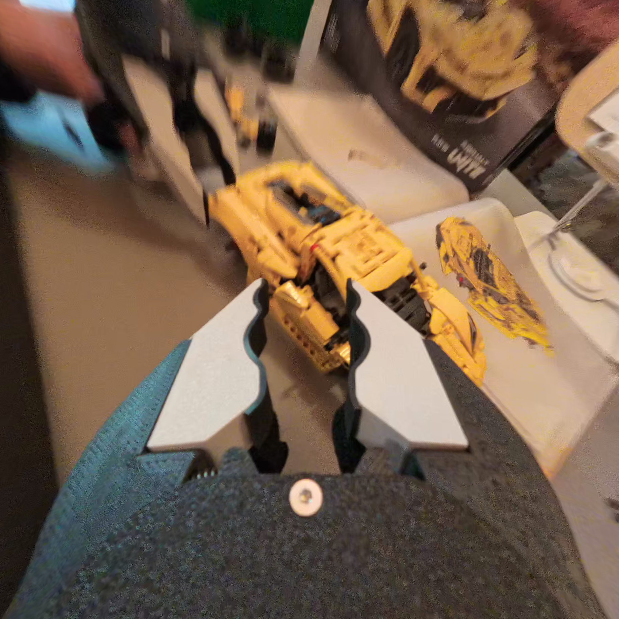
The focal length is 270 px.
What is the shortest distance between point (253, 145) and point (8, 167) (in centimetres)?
22.1

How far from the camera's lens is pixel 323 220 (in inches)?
8.02

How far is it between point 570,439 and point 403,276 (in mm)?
220

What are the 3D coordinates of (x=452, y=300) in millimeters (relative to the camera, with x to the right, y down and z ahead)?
(118, -7, 224)

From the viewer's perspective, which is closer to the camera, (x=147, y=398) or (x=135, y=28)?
(x=147, y=398)

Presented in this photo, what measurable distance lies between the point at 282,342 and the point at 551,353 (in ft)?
0.964

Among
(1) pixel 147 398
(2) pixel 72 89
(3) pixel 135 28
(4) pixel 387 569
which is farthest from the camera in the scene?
(2) pixel 72 89

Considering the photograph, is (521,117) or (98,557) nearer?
(98,557)

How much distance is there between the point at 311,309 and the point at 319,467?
10.6cm

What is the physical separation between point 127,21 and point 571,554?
11.86 inches

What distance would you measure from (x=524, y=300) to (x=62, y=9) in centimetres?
47.7

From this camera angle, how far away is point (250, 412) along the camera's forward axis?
0.226ft

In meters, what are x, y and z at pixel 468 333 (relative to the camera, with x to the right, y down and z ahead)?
(0.128, 0.019, 0.218)

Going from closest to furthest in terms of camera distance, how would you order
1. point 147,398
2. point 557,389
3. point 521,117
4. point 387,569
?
point 387,569
point 147,398
point 557,389
point 521,117

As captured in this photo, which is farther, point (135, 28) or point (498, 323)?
point (498, 323)

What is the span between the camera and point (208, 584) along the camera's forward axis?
40mm

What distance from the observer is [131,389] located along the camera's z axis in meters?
0.176

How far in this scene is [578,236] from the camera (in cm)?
193.6

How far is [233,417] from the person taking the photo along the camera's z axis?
6.8 centimetres

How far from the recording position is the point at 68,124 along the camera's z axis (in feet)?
0.857

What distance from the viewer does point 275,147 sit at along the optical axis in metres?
0.335

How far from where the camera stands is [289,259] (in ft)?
0.638

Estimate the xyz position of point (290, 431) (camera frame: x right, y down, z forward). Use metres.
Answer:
(-0.013, 0.085, 0.189)
